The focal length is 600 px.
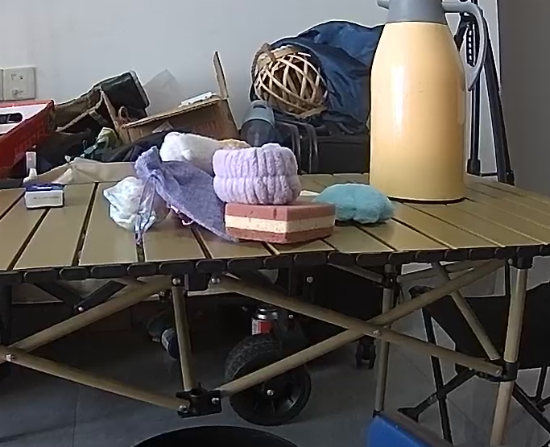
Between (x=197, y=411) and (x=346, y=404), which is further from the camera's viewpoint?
(x=346, y=404)

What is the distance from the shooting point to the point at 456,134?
32.36 inches

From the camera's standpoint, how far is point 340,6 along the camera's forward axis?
64.65 inches

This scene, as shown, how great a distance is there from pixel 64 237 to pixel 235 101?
1065 millimetres

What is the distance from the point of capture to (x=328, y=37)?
1.518 metres

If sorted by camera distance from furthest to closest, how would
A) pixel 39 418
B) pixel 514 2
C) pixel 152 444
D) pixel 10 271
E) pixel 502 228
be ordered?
pixel 514 2 > pixel 39 418 > pixel 502 228 > pixel 152 444 > pixel 10 271

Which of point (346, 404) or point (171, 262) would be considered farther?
point (346, 404)

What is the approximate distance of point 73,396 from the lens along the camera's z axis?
1.253m

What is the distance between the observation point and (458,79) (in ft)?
2.659

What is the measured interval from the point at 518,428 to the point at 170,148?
0.938 metres

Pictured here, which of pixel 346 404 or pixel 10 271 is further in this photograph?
pixel 346 404

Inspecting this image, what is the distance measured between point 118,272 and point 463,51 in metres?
1.317

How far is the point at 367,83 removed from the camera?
1.491 m

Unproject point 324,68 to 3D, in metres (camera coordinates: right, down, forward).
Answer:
(0.132, -0.389, 1.476)

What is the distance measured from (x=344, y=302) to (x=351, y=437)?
0.282 metres

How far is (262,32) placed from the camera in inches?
63.11

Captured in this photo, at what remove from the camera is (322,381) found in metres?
1.364

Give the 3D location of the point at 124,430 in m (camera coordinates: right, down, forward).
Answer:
(-0.295, 0.414, 1.126)

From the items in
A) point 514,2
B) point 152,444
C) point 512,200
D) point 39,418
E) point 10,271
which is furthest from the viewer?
point 514,2

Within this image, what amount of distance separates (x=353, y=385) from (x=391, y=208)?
30.11 inches

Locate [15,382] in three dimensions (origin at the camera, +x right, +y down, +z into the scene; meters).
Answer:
(-0.612, 0.377, 1.301)

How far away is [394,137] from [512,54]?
2473 mm

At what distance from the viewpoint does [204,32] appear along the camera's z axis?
1.566 meters
